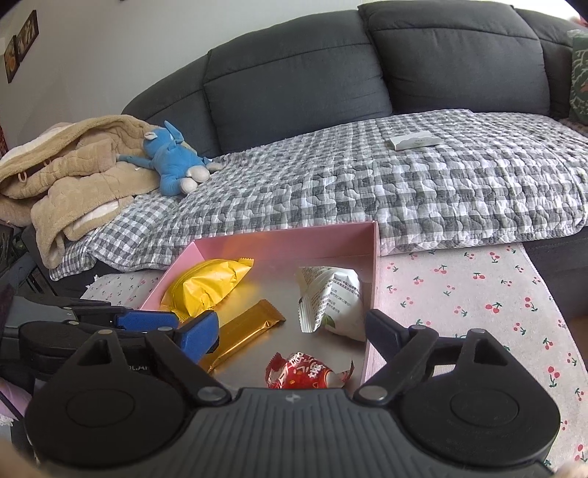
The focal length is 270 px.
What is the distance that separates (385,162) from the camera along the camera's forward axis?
0.34m

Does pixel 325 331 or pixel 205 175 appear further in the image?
pixel 205 175

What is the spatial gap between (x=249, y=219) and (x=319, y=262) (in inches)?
5.06

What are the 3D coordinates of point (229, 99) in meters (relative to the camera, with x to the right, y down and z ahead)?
(-0.203, -0.490, 0.775)

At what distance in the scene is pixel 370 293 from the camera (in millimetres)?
219

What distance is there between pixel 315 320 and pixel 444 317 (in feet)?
0.39

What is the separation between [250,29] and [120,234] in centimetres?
90.0

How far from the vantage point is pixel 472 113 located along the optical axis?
53.4cm

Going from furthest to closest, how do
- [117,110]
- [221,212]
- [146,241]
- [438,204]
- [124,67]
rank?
[117,110], [124,67], [146,241], [221,212], [438,204]

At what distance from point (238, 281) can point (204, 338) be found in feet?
0.69

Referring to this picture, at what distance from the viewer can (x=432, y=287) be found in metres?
0.25

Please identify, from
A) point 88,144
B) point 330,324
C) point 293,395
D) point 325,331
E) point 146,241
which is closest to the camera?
point 293,395

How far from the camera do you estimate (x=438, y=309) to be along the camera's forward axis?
0.734ft

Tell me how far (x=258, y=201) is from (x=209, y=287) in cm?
16.3

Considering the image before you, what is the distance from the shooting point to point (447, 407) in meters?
0.04

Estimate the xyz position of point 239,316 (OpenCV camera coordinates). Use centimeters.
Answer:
(-5.3, 6.8, 27.3)

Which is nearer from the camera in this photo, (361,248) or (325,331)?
(325,331)

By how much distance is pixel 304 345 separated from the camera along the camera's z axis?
237mm

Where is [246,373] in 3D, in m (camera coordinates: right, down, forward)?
(-0.041, 0.111, 0.228)

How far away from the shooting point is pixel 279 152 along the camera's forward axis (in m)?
0.64

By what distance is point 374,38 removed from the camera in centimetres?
61.9

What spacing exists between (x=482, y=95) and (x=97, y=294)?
107.2cm

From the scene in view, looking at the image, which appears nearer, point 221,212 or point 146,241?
point 221,212
